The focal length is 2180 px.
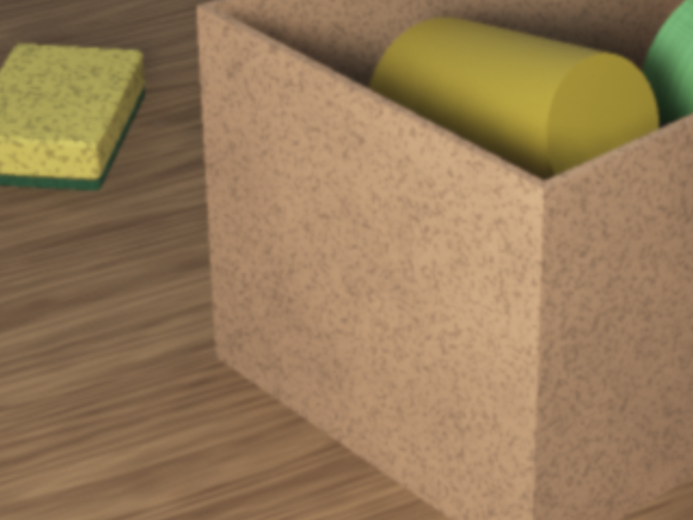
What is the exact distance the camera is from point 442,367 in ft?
2.740

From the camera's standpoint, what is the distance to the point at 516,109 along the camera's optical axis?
0.858 m

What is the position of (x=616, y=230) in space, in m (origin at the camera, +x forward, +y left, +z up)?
(0.787, -0.098, 0.011)

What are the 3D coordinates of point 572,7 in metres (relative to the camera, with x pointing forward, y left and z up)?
(1.028, -0.107, 0.120)

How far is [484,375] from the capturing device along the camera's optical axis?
816 mm

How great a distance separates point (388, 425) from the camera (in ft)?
2.886

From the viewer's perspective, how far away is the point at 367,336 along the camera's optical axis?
86.9 centimetres

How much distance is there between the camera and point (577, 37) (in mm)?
1039

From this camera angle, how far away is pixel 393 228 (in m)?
0.829

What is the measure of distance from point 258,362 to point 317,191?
0.112 meters

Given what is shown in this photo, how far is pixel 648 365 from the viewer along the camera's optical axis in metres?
0.835

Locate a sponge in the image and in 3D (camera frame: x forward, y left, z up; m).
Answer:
[53,118], at (1.107, 0.147, 0.071)
